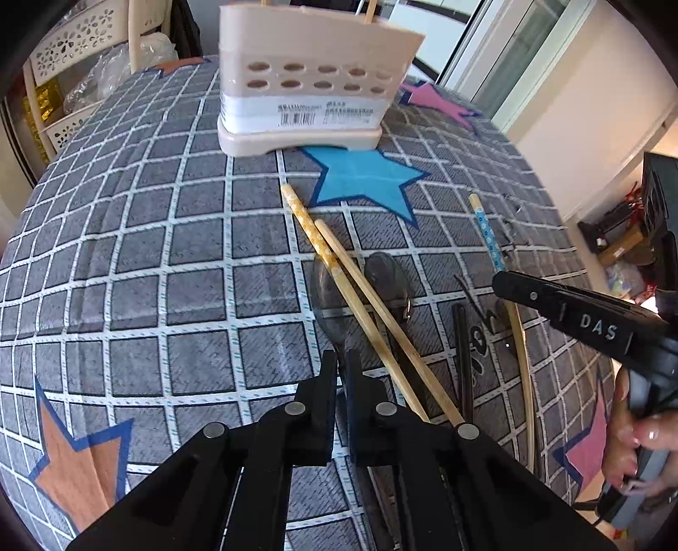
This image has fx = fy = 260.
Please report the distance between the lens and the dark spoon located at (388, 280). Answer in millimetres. 172 mm
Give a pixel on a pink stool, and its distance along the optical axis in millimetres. I don't see a pink stool.
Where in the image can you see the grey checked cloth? (170, 276)
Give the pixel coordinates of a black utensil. (464, 352)
